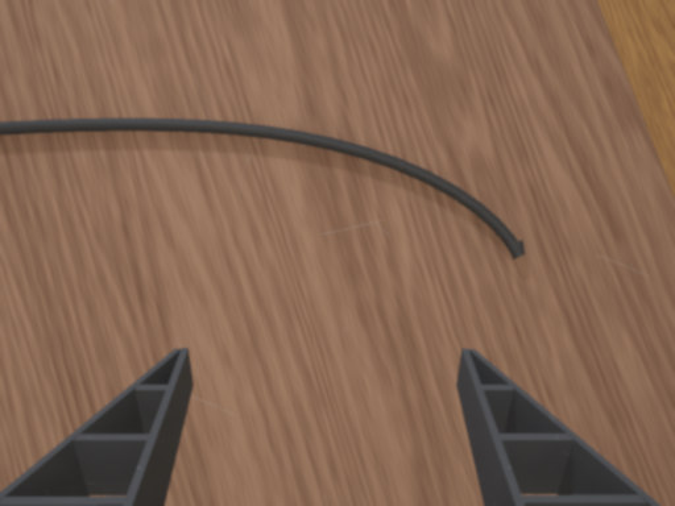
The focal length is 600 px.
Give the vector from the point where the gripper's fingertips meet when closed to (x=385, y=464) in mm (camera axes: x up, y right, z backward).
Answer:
(-79, 27, -158)

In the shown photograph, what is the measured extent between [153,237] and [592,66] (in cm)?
25.9

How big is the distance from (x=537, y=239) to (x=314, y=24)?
0.169m

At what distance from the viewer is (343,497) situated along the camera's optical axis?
30.3 centimetres

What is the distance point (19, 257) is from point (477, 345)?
24.1 cm

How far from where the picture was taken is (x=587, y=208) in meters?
0.328

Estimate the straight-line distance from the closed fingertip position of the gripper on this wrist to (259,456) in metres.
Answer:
0.176

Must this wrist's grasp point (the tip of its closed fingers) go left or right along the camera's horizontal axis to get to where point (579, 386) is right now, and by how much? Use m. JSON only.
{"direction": "right", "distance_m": 0.129}

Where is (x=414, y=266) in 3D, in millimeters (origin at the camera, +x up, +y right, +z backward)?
(-7, 41, -319)

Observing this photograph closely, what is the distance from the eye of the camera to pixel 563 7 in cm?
34.2

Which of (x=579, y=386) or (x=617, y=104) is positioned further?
(x=617, y=104)

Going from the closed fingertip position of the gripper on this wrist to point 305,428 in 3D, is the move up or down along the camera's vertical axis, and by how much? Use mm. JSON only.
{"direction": "down", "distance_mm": 61}

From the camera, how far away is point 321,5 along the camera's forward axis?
0.335 meters

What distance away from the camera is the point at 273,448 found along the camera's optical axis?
0.998 feet

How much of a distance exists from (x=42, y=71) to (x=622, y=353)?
34.3 centimetres

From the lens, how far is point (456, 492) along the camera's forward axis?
0.306 meters

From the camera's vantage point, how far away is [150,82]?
32.5 cm

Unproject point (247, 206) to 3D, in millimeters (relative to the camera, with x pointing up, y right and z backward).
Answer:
(25, -48, -319)

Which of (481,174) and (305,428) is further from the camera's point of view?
(481,174)

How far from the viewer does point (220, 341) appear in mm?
310

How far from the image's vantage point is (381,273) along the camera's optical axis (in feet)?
1.044

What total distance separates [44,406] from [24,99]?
0.161 metres

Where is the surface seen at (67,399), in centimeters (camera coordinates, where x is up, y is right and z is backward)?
(-7.4, -13.5, -30.2)

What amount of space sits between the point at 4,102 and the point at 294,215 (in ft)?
0.541

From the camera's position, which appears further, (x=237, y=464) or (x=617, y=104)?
(x=617, y=104)
